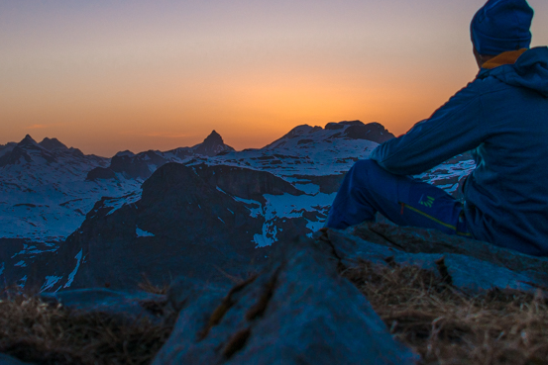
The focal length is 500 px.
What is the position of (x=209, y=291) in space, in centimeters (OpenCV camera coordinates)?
(-48, 79, 367)

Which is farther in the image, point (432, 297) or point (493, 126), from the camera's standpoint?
point (493, 126)

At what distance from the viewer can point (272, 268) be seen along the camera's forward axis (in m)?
2.99

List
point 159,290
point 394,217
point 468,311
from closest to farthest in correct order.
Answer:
point 468,311
point 159,290
point 394,217

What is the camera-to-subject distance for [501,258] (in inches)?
210

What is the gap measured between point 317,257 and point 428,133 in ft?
9.23

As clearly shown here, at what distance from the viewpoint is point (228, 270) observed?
4.98 meters

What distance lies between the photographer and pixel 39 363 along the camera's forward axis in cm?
306

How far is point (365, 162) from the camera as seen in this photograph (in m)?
5.77

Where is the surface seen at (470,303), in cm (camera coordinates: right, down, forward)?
(124, 77, 342)

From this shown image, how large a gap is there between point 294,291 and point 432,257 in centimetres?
269

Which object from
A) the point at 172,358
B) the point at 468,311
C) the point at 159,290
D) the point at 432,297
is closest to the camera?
the point at 172,358

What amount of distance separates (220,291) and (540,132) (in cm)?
339

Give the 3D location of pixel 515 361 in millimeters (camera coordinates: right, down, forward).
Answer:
(885, 662, 2004)

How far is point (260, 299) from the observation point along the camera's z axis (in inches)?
108

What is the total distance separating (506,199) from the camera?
531 cm

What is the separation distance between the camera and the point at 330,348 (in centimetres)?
203

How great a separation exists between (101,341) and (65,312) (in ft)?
2.29

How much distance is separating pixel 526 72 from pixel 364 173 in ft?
6.04

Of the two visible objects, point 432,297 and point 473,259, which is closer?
point 432,297

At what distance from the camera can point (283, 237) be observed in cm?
281

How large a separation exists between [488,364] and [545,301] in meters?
2.36

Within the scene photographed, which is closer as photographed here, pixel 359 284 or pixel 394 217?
pixel 359 284
